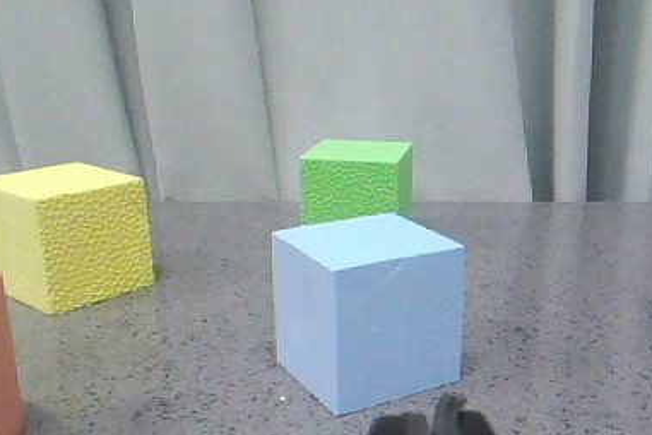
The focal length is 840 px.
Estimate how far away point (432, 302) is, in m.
0.339
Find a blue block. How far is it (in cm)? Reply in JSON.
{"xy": [367, 286], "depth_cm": 32.0}
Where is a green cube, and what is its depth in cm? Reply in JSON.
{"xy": [351, 178], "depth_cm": 50.0}
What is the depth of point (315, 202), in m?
0.508
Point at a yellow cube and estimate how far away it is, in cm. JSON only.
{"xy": [67, 235], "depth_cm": 41.9}
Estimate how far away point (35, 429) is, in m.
0.319
